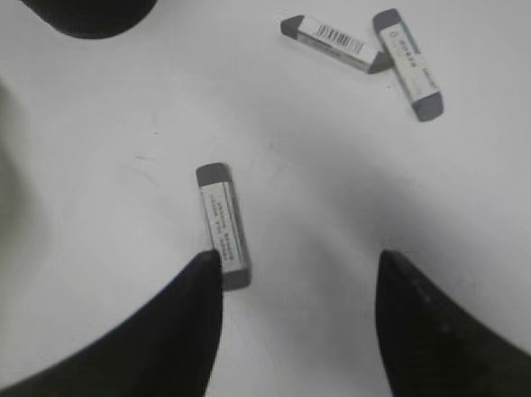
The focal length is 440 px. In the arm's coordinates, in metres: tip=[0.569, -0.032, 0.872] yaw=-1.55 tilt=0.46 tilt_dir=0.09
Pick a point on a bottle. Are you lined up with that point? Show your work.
Bottle: pixel (88, 1)
Where the gripper would land: (302, 251)
Gap right in the image ~ -0.109 m
Gap up in the image ~ 0.127 m
Image right, in the arm's axes = (cos(yaw), sin(yaw)) = (cos(-1.55), sin(-1.55)) = (0.021, -1.000)
Image up, in the arm's axes = (-sin(yaw), cos(yaw)) = (1.000, 0.021)
Move = gap right * image right + gap up * image up = -0.109 * (0.021, -1.000) + 0.127 * (1.000, 0.021) = (0.125, 0.112) m
Goal = tip + move = (0.569, -0.032) + (0.125, 0.112) = (0.694, 0.080) m
Distance to move = sqrt(0.125**2 + 0.112**2) = 0.168 m
Lined up (within 0.02 m)? 0.168 >= 0.02, so no
